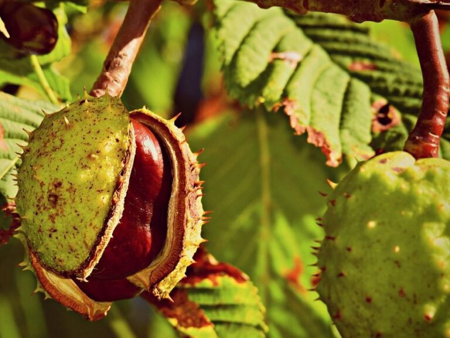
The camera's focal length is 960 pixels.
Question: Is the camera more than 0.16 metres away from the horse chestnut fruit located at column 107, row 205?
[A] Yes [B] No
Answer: [A] Yes

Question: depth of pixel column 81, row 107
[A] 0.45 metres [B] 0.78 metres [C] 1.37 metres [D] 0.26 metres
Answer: [D] 0.26 metres

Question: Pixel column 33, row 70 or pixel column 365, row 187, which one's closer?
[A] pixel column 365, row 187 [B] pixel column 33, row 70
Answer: [A] pixel column 365, row 187

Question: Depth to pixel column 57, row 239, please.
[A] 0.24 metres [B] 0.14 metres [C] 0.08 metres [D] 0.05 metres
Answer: [A] 0.24 metres

